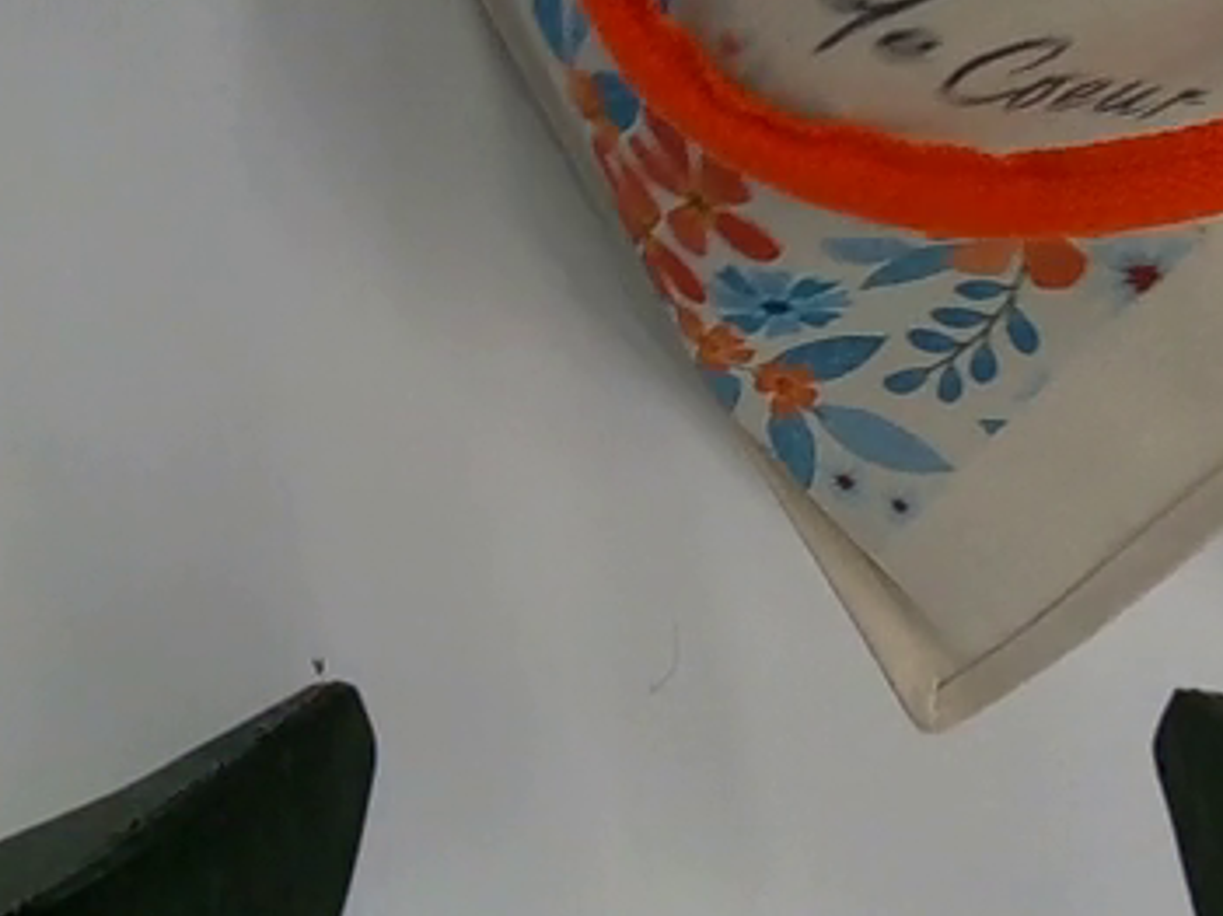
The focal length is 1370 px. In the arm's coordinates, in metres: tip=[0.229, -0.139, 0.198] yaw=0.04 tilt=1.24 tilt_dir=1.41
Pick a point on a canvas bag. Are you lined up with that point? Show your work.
Canvas bag: pixel (1015, 337)
Where the gripper would land, going straight down: (347, 873)
Offset right in the image ~ 0.121 m
Offset up in the image ~ 0.125 m
Image right, in the arm's axes = (cos(yaw), sin(yaw)) = (cos(0.04), sin(0.04)) = (0.999, 0.040)
Image up, in the arm's axes = (-sin(yaw), cos(yaw)) = (-0.040, 0.999)
Move = offset right * image right + offset up * image up = 0.121 * (0.999, 0.040) + 0.125 * (-0.040, 0.999) = (0.116, 0.130) m
Target = tip + move = (0.229, -0.139) + (0.116, 0.130) = (0.345, -0.009) m
Distance to move = sqrt(0.116**2 + 0.130**2) = 0.174 m
Lined up (within 0.02 m)? 0.174 >= 0.02, so no
